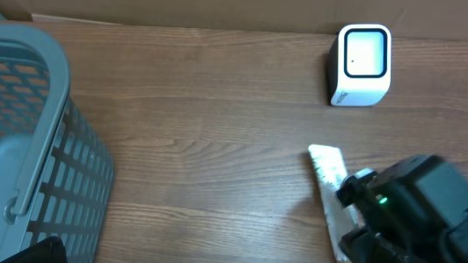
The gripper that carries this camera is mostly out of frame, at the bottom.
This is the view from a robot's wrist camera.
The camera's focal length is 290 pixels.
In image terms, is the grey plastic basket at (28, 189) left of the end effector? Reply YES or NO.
YES
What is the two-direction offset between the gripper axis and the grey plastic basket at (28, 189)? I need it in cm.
left: 14.9, down: 5.7
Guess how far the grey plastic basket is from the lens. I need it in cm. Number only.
23.2
